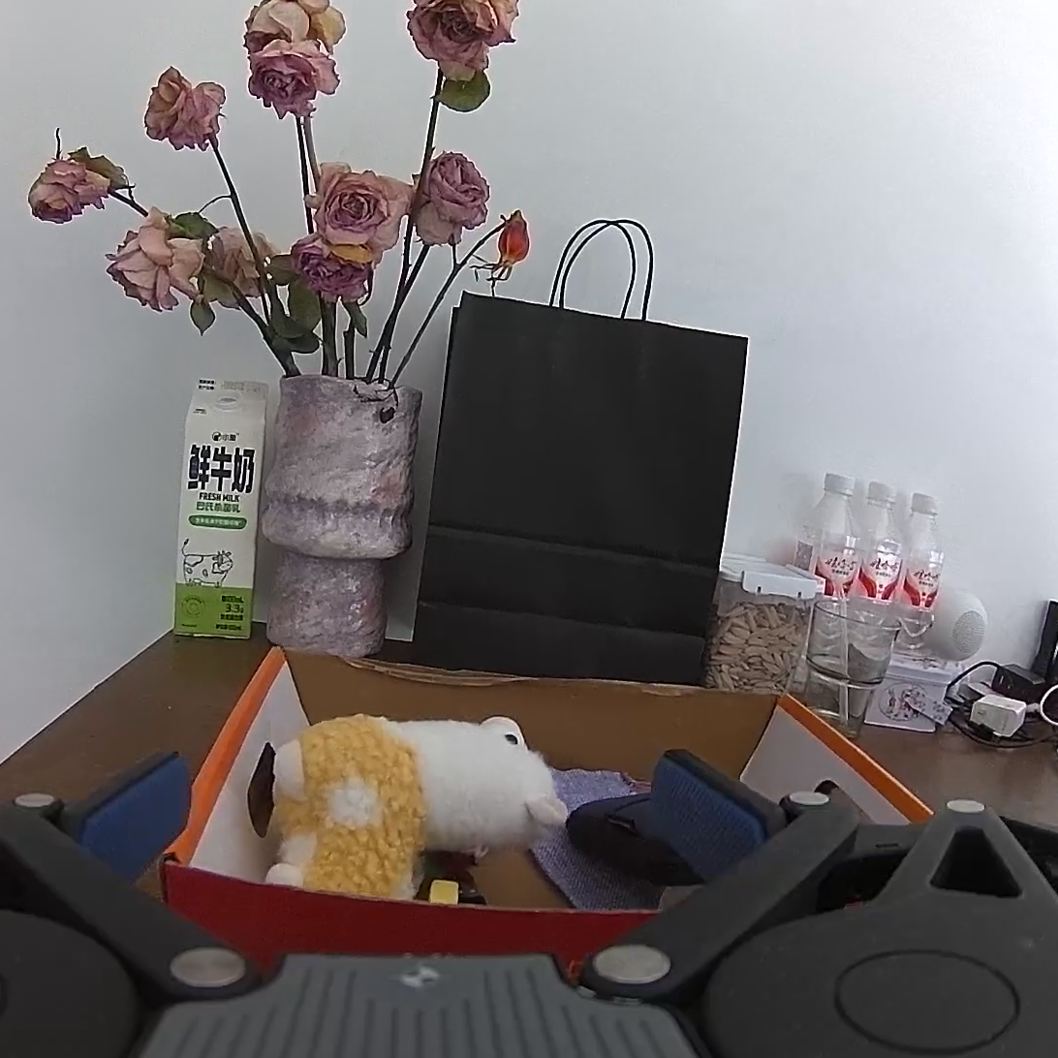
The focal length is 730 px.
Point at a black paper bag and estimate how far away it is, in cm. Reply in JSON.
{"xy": [586, 434], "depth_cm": 58.7}
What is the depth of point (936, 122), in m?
0.578
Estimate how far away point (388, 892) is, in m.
0.251
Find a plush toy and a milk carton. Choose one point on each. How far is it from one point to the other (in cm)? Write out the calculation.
Plush toy: at (366, 793), depth ≈ 26.3 cm
Milk carton: at (226, 420), depth ≈ 61.1 cm
Gap across the image ≈ 26.6 cm
Depth gap = 61.1 − 26.3 = 34.8 cm
Straight-line distance = √(gap across the image² + depth gap²) = √(26.6² + 34.8²) = 43.8 cm
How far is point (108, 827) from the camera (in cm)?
10.4
